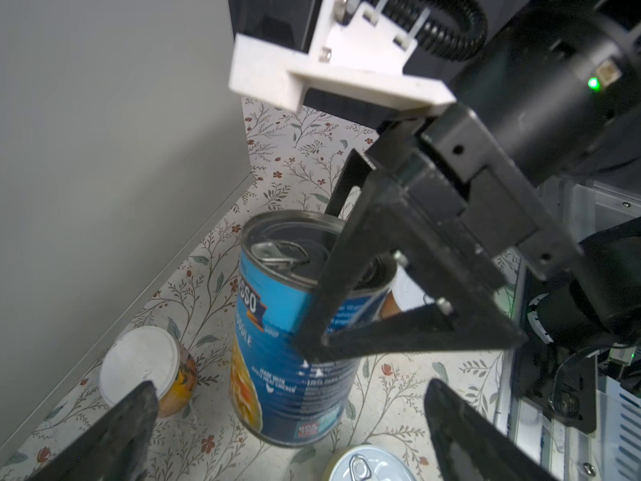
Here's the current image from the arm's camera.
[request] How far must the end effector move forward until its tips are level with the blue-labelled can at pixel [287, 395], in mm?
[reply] 29
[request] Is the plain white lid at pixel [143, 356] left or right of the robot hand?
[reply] left
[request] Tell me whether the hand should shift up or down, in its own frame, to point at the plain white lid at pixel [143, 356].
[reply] down
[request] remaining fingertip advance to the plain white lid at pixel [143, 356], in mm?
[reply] 113
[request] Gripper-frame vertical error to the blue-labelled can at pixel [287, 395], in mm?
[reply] down by 40
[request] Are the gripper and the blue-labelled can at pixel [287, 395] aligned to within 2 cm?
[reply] no
